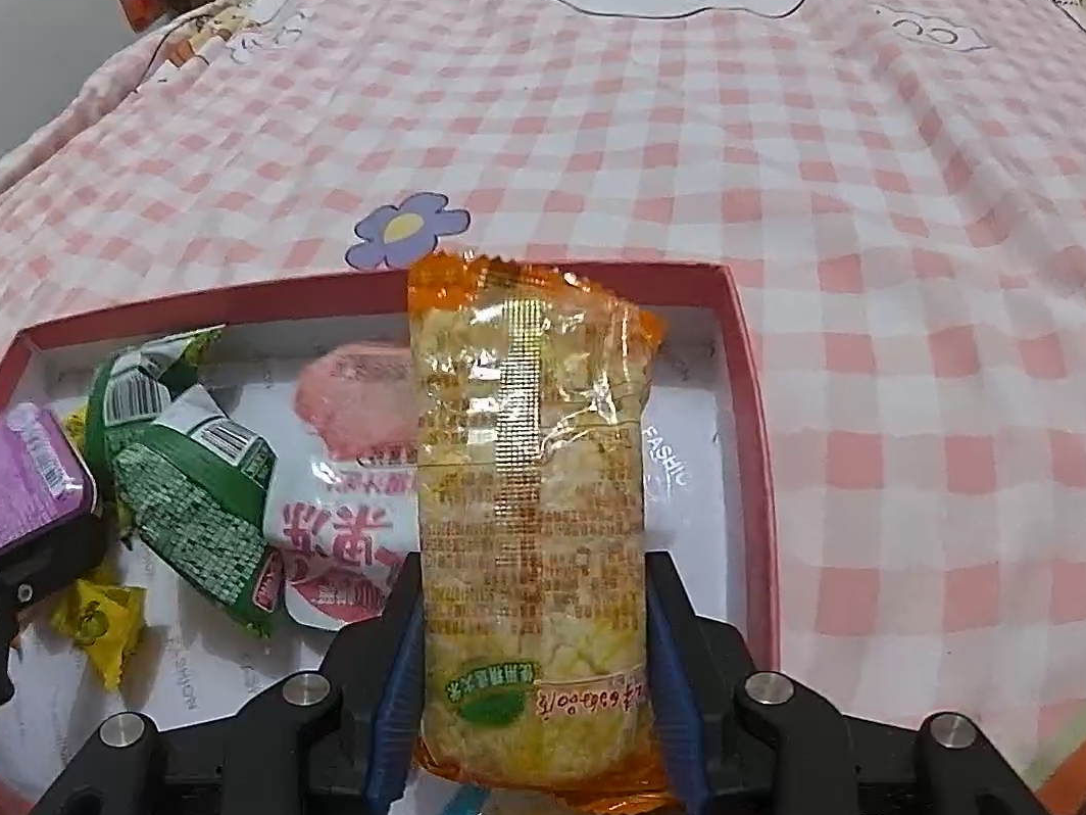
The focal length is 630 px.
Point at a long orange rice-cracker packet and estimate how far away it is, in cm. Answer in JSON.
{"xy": [531, 459], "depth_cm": 9.9}
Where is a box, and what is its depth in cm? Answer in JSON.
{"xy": [751, 439], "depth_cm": 13.0}
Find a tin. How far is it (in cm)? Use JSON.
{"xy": [18, 478], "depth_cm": 14.9}
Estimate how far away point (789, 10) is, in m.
0.370
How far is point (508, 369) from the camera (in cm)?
10.1
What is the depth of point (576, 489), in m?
0.099
